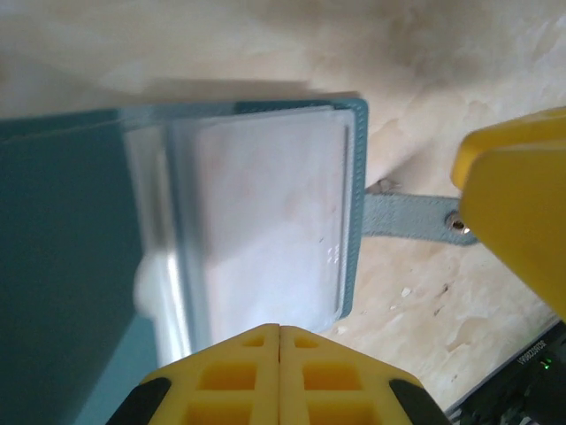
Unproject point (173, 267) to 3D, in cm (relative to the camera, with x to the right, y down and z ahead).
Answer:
(-3.3, 1.7, 11.2)

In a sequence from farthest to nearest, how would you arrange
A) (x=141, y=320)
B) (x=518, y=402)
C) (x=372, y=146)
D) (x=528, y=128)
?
(x=518, y=402) → (x=372, y=146) → (x=141, y=320) → (x=528, y=128)

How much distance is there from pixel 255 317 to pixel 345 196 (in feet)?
0.196

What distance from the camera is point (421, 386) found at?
62 mm

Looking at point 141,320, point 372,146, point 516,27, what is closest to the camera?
point 141,320

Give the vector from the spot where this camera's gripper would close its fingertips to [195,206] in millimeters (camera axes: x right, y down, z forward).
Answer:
(-26, -37, 15)

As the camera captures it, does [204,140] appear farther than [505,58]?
No

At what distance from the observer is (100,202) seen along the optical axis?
0.096 meters

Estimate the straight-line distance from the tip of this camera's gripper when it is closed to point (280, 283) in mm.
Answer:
41

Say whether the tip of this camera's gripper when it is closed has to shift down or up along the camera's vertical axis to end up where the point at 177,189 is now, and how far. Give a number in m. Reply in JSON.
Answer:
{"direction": "up", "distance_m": 0.042}

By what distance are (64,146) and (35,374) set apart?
0.214 feet

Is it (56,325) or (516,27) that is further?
(516,27)

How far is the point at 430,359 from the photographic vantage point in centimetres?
24.3

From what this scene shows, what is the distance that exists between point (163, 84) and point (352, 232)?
9.7 cm

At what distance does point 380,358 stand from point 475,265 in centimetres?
9.2

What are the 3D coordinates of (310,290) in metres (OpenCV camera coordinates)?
(0.014, 0.031, 0.144)

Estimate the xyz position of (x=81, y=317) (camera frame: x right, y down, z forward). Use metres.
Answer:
(-0.057, 0.030, 0.101)

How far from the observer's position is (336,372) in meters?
0.071

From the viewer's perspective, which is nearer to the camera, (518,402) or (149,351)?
(149,351)

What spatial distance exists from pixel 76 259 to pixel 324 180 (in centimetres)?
8.4

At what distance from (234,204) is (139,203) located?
29 mm

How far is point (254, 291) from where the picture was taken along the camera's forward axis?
129 millimetres

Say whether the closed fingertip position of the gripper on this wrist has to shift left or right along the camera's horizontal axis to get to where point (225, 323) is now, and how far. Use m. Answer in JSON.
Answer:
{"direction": "left", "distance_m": 0.020}

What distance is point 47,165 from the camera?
0.088m

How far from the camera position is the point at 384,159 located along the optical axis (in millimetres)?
160

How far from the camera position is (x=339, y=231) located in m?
0.143

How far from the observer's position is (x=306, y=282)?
0.141 meters
